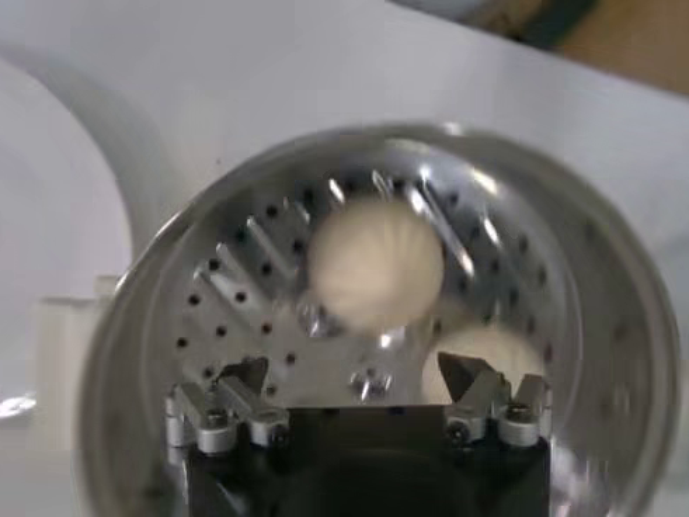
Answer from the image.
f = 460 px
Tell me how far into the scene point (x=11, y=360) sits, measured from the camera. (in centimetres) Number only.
40.1

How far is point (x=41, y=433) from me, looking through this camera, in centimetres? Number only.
23.1

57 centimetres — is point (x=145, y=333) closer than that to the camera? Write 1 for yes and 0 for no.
1

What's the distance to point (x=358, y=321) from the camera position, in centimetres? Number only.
24.1

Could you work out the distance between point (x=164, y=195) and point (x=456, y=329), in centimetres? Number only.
26.7

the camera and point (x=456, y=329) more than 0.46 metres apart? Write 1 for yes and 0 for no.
0

